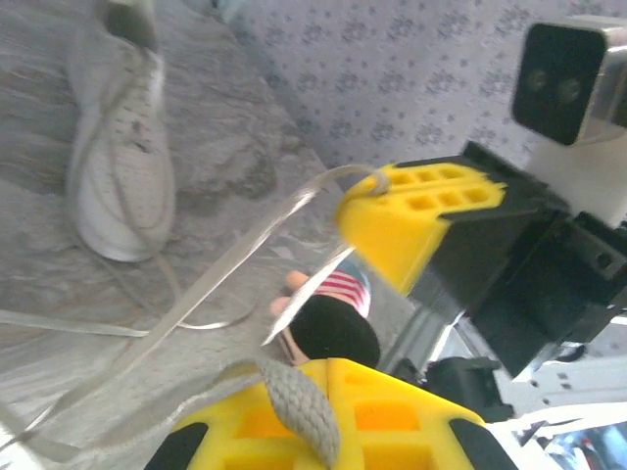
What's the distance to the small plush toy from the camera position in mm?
388mm
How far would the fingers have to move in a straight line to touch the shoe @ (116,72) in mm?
366mm
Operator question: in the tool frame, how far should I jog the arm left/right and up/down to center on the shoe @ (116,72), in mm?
Left by 190mm and up by 56mm
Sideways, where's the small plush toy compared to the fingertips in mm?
Right by 9mm
